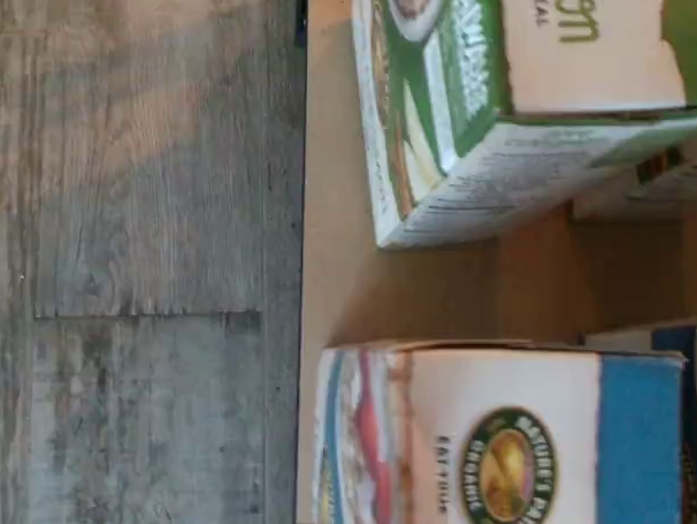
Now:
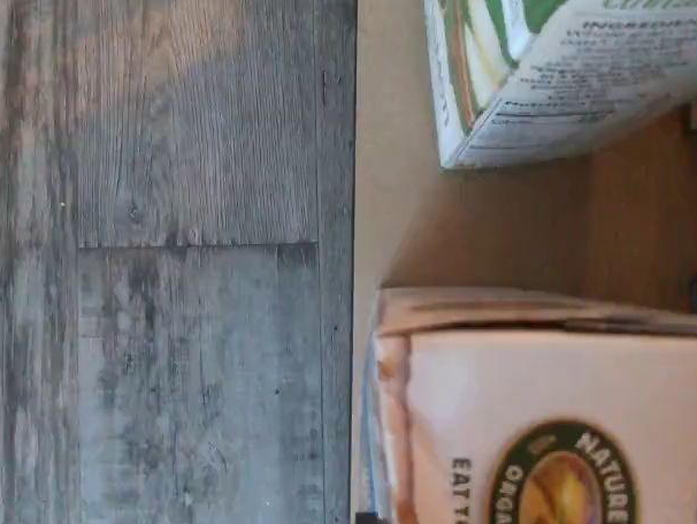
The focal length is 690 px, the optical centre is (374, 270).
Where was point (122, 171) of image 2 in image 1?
[81, 246]
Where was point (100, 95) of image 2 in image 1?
[63, 178]
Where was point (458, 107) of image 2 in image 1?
[396, 200]
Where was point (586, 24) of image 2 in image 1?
[495, 154]
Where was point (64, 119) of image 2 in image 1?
[28, 199]
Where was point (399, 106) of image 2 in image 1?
[341, 196]
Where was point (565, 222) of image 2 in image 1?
[477, 293]
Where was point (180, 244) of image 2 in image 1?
[133, 313]
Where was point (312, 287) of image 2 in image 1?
[256, 352]
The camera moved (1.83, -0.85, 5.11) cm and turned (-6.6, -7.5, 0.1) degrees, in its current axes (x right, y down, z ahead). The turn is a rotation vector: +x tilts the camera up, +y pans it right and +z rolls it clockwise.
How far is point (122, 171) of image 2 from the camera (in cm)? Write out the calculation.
Same point in image 1: (81, 246)
Lens distortion: small
With the camera's turn undone = (81, 246) rotated by (6.6, 7.5, -0.1) degrees = (180, 169)
Disparity in x = 180 - 122 = 58 px
Pixels from centre = 180 - 374 = -194 px
Depth = (focal length * move right - pixels from centre * move ahead) / disparity = (690 * 1.83 - (-194) * 5.11) / 58 = (1262.7 - (-991.34)) / 58 = 2254.04 / 58 = 38.9 cm
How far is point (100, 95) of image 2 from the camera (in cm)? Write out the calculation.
Same point in image 1: (63, 178)
Lens distortion: small
With the camera's turn undone = (63, 178) rotated by (6.6, 7.5, -0.1) degrees = (161, 102)
Disparity in x = 161 - 100 = 61 px
Pixels from centre = 161 - 374 = -213 px
Depth = (focal length * move right - pixels from centre * move ahead) / disparity = (690 * 1.83 - (-213) * 5.11) / 61 = (1262.7 - (-1088.43)) / 61 = 2351.13 / 61 = 38.5 cm
